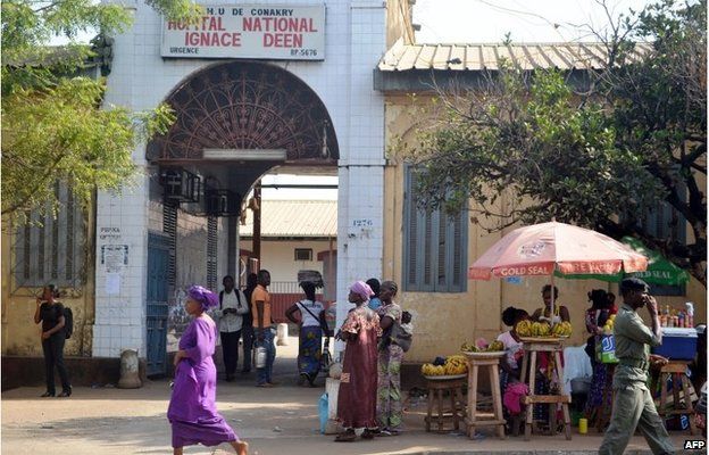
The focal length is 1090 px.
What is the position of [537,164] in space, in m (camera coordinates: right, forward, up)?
(2.06, 12.24, 0.71)

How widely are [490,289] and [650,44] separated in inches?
183

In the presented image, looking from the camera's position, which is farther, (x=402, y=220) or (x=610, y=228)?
(x=402, y=220)

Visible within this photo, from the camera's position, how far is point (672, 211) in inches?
624

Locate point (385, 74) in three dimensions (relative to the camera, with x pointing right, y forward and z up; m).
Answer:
(0.46, 16.19, 2.26)

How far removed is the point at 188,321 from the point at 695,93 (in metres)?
10.8

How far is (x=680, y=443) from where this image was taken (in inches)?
444

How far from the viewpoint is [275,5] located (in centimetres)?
1653

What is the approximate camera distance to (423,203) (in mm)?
13914

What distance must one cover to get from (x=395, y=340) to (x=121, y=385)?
5.99 meters

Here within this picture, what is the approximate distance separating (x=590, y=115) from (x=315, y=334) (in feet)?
21.7

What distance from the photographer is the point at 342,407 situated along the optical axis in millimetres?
11578

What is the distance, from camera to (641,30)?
12.7 meters

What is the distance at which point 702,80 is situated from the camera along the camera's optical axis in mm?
11969

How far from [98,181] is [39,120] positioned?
1047 mm

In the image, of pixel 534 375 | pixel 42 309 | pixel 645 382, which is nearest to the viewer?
pixel 645 382

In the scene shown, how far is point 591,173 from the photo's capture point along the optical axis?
12102mm

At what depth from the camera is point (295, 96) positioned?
16.9 metres

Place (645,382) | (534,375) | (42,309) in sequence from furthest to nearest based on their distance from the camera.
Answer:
(42,309) > (534,375) > (645,382)

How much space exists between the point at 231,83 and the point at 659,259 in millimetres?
7110

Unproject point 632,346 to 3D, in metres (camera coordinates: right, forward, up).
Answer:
(2.40, 9.44, -1.03)

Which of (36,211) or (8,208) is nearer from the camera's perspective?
(8,208)
